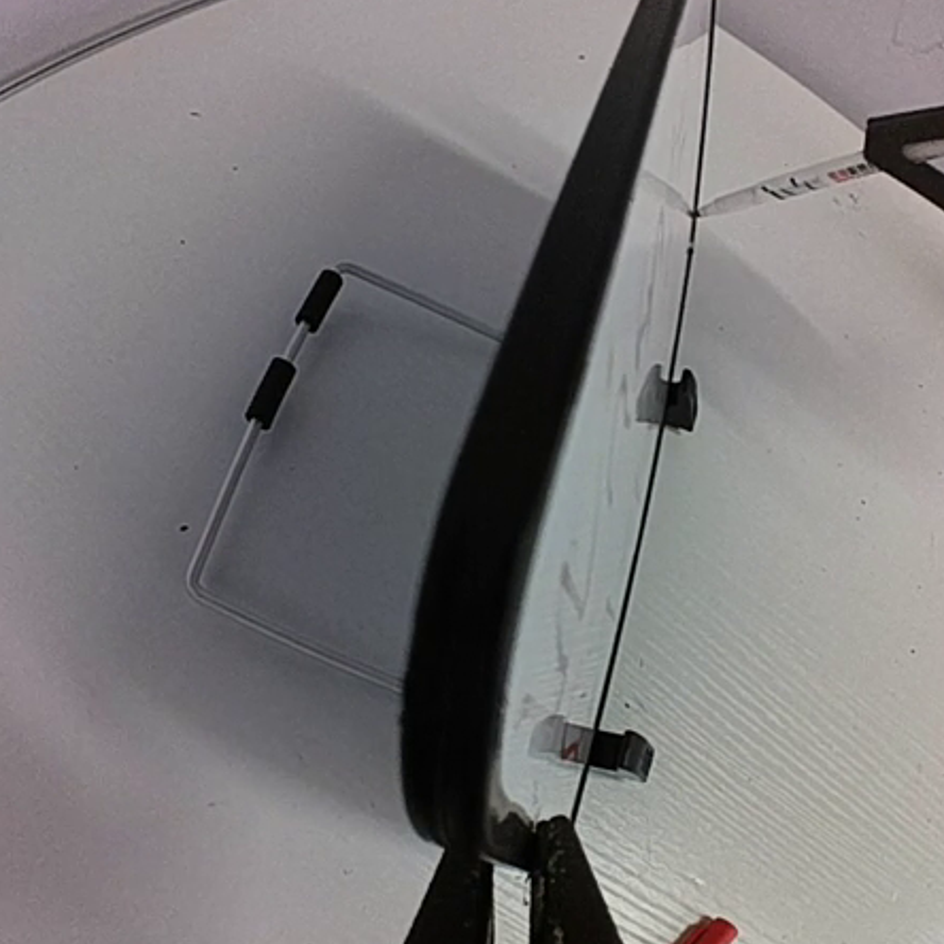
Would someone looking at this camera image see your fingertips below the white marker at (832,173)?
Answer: Yes
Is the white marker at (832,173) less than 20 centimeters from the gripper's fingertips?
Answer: No
